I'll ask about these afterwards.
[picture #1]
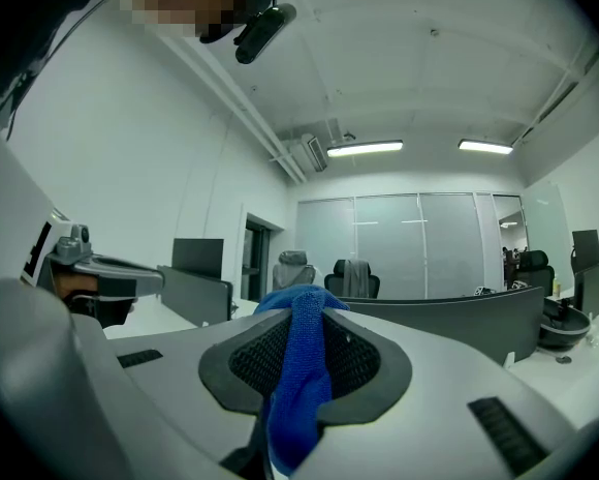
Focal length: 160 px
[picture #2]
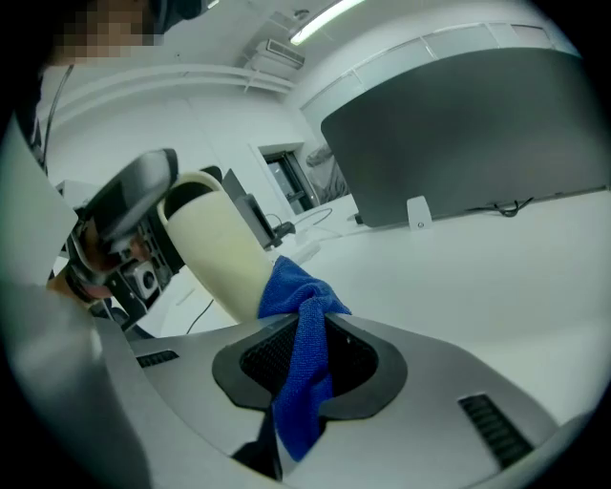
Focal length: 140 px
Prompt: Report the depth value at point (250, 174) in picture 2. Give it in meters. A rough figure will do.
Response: 1.6 m

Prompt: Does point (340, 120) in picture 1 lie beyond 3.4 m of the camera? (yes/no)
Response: no

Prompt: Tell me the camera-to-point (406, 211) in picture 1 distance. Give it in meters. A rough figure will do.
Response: 2.3 m

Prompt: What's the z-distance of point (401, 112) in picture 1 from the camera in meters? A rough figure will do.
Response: 1.8 m

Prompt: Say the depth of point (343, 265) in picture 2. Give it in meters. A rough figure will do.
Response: 0.3 m

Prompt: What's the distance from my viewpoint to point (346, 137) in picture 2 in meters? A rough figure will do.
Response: 0.2 m

